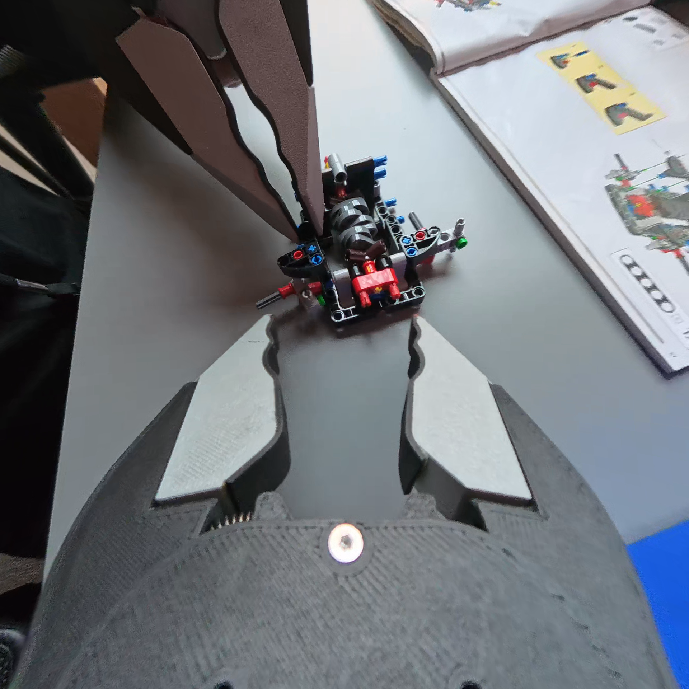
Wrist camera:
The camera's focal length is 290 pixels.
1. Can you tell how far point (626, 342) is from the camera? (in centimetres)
15.7 centimetres, roughly.
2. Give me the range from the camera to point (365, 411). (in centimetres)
Depth: 15.6 centimetres.
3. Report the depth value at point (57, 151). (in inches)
Somewhere near 15.4 inches.
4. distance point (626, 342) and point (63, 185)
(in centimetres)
Approximately 66.7 centimetres.
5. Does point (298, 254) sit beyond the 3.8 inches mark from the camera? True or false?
True.
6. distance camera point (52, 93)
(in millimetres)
Estimated at 740 millimetres.
